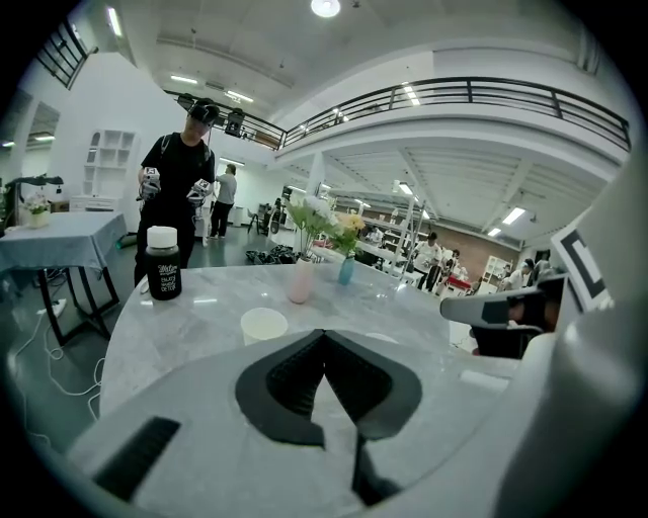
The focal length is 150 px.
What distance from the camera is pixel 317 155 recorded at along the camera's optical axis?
9.601ft

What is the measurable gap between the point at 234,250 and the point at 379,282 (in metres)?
2.821

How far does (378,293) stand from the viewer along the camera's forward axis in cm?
62.7

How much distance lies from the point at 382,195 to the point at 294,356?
2.496 m

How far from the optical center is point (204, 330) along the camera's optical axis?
22.7 cm

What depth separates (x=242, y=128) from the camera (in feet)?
11.326

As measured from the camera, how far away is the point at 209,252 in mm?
2266

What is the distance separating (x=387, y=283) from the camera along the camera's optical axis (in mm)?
792

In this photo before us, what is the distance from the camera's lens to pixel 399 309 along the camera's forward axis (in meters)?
0.523

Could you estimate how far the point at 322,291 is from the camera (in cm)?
52.6

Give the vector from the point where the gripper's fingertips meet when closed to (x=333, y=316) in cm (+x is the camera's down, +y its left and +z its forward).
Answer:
(11.7, -1.8, 28.9)

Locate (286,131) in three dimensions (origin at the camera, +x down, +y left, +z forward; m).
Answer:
(-4.079, 1.261, 4.166)

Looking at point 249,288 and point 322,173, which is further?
point 322,173

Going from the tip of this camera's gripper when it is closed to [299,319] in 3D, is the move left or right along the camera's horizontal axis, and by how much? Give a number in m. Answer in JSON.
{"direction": "left", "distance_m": 0.069}

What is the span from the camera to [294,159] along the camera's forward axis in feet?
12.083

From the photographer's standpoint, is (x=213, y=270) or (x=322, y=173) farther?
(x=322, y=173)

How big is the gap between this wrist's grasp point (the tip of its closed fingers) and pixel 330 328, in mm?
267

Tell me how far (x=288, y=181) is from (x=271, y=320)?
5656 millimetres

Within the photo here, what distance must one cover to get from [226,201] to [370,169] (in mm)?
3538

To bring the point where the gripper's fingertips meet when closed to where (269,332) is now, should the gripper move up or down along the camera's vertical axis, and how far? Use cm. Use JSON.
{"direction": "down", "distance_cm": 6.0}

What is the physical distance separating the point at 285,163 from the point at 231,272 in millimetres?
4638

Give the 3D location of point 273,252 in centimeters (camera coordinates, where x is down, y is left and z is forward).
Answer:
(-3.3, 94.3, 277.8)

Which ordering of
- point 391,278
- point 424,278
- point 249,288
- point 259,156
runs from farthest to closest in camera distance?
point 259,156
point 424,278
point 391,278
point 249,288

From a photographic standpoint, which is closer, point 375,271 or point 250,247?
point 375,271

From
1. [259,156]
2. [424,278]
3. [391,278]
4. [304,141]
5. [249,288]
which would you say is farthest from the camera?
[259,156]

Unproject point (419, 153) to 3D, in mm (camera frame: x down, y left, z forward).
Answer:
(-1811, -1707, 2179)

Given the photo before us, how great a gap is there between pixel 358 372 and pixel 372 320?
0.396 meters
